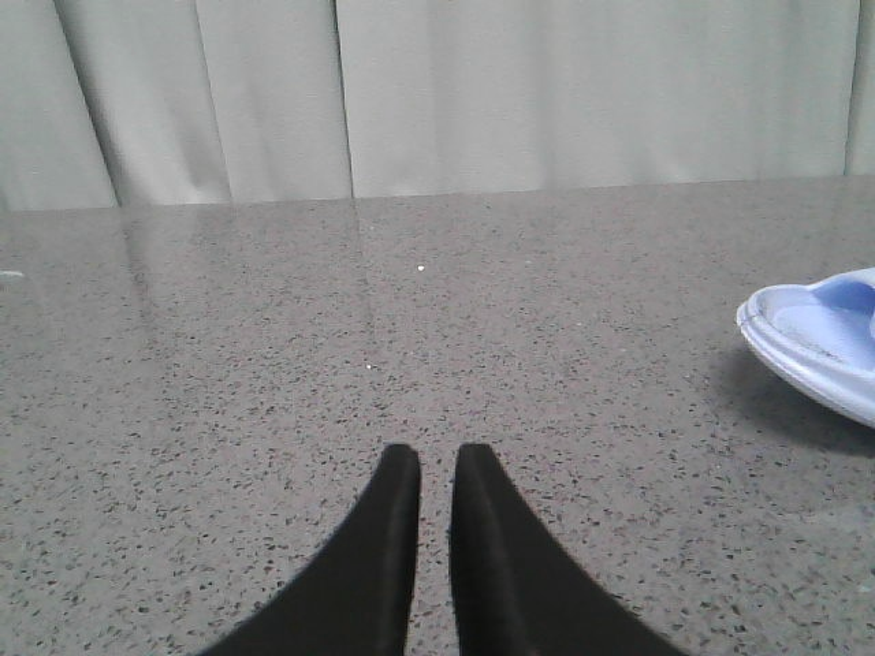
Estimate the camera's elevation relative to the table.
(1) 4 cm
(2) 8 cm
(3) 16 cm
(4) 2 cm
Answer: (3) 16 cm
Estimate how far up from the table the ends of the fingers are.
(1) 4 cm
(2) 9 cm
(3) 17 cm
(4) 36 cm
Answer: (2) 9 cm
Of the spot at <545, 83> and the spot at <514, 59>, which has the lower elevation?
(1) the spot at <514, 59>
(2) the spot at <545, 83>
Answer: (2) the spot at <545, 83>
